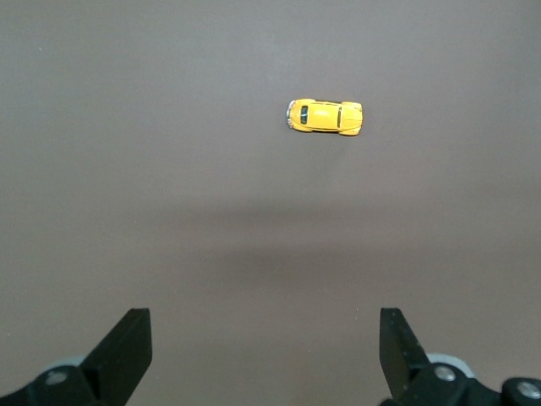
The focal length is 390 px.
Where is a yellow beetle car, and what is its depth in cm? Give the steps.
Location: (307, 114)
Endpoints: (286, 114), (362, 119)
Span in pixels = sqrt((362 - 286)^2 + (119 - 114)^2) = 76 px
Physical span ≈ 10.9 cm
Distance = focal length * physical span / span in pixels = 390 * 10.9 / 76 = 55.9 cm
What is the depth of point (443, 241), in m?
0.615
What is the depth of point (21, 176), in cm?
57.7
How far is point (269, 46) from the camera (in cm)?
56.4
